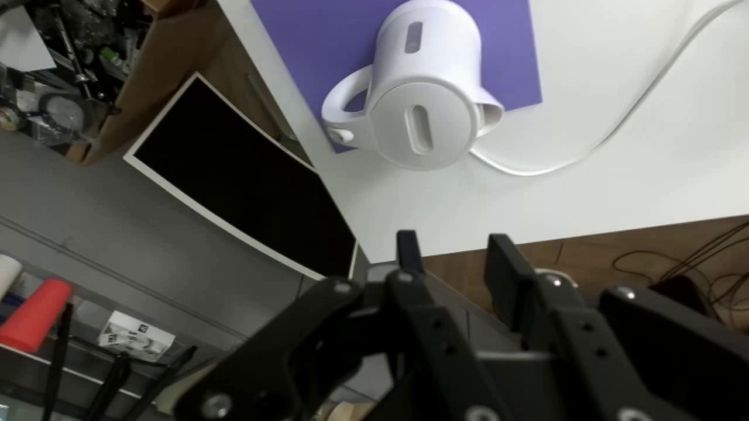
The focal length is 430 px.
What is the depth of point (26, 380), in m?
1.22
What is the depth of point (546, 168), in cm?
68.2
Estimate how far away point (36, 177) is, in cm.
104.6
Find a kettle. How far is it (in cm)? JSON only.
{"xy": [425, 58], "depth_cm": 41.7}
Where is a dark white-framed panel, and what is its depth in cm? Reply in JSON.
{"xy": [234, 181], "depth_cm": 126.3}
